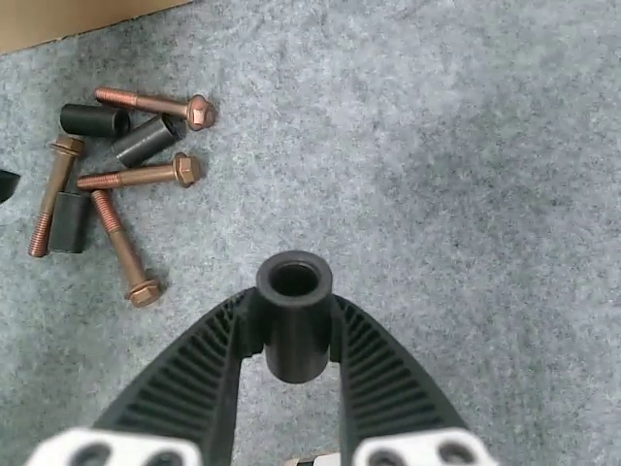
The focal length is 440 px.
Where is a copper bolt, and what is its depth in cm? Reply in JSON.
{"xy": [143, 293], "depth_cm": 24.5}
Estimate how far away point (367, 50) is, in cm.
25.8
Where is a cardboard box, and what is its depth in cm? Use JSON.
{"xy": [29, 21], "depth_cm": 25.2}
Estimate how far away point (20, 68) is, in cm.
27.9
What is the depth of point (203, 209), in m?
0.261
